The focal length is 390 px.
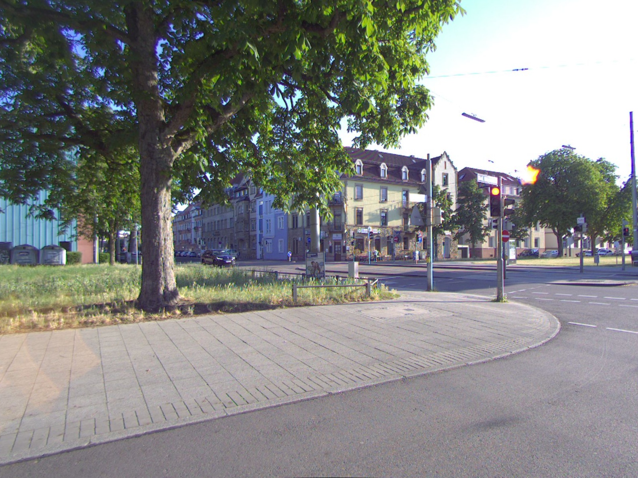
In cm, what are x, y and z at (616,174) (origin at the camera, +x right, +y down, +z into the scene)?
(4730, -986, 6043)

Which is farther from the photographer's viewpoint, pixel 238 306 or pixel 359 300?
pixel 359 300

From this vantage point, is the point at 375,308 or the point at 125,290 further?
the point at 125,290

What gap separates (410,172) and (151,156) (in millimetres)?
58858

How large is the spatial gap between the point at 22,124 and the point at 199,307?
26.6ft

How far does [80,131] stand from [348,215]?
4650 centimetres

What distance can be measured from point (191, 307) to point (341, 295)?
140 inches

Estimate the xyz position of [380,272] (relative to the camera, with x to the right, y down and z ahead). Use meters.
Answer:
(3.49, 1.84, 22.12)

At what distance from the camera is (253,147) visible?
11.2m

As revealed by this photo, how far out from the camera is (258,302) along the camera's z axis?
846cm

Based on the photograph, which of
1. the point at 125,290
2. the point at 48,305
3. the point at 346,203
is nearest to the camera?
the point at 48,305

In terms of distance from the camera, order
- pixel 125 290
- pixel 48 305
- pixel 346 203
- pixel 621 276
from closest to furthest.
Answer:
pixel 48 305 < pixel 125 290 < pixel 621 276 < pixel 346 203

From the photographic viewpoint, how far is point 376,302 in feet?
29.5

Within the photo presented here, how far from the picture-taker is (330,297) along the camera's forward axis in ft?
30.6

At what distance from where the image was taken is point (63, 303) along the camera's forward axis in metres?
7.57

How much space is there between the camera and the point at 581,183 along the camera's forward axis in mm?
53578

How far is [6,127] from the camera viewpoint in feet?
36.9

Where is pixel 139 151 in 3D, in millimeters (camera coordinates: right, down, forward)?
(-3414, -1597, 7674)

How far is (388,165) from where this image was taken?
61.2m

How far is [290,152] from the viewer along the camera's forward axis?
11.7 meters

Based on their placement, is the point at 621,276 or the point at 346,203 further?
the point at 346,203

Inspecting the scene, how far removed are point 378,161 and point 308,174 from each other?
4979cm

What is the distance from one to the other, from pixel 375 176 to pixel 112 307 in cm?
5331
